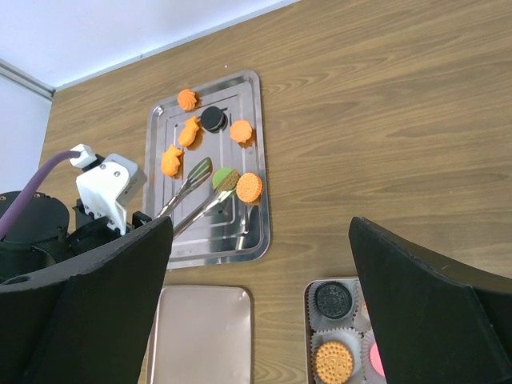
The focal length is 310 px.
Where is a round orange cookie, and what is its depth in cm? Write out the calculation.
Position in the image: (333, 363)
Edge pixels: (314, 362), (353, 362)
Apparent span = 353 - 314 = 39 px
Real span ≈ 4.9 cm
Distance from the camera = focal length × real span / apparent span = 310 × 4.9 / 39 = 38.9 cm
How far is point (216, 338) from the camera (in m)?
0.48
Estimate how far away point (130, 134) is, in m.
0.69
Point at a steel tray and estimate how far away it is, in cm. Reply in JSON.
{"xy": [232, 234], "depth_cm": 51.8}
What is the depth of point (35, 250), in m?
0.23
